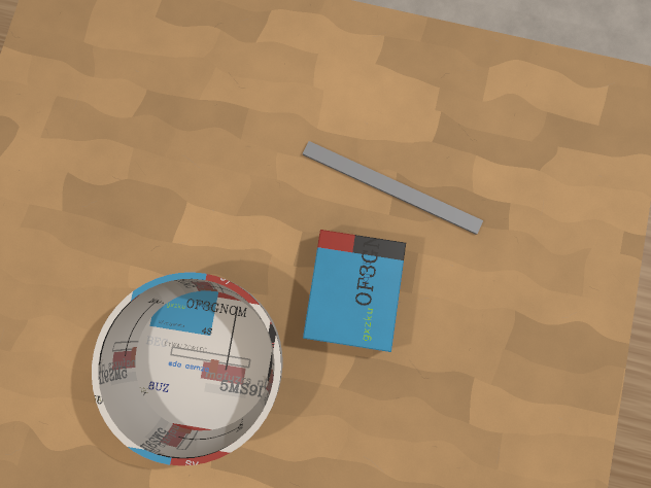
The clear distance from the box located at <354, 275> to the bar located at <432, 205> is 3 cm.
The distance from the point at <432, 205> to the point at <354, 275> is 9 cm.
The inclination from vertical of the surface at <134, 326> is 13 degrees.
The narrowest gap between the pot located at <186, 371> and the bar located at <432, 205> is 11 cm.
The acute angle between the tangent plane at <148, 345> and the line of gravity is 90 degrees.
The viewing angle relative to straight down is 8 degrees.
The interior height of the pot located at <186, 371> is 4 cm.
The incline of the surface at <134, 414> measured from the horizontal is 81 degrees.
